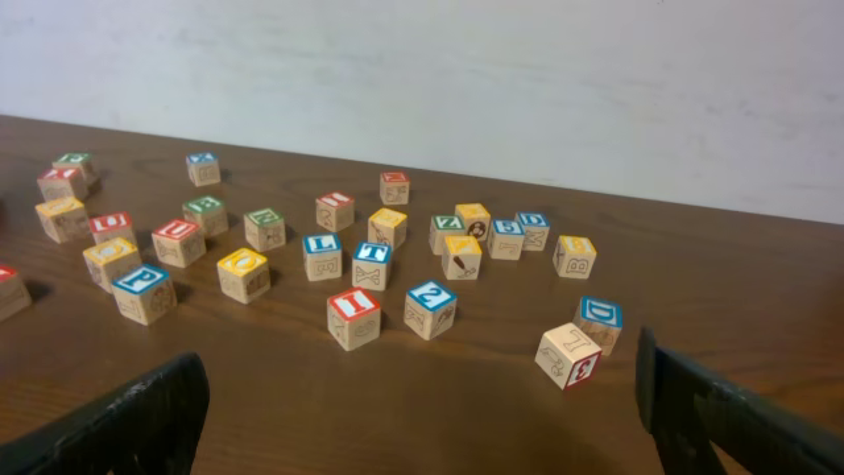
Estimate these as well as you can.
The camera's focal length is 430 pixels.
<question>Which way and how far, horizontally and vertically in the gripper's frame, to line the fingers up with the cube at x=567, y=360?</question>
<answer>The gripper should go 102mm right and 128mm down.</answer>
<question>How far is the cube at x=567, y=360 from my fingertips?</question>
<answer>That's about 229mm.</answer>
